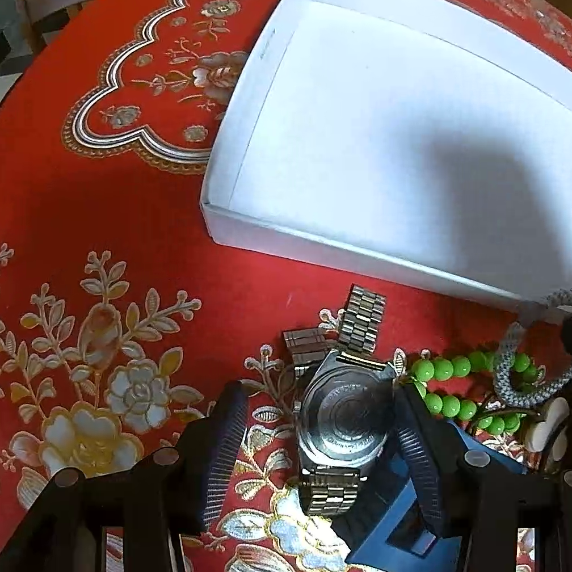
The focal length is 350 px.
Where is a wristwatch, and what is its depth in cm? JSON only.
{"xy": [344, 404], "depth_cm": 11.3}
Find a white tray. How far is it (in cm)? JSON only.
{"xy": [397, 138], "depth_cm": 16.1}
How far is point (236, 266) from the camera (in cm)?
13.7
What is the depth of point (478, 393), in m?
0.146
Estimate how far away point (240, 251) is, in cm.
13.9
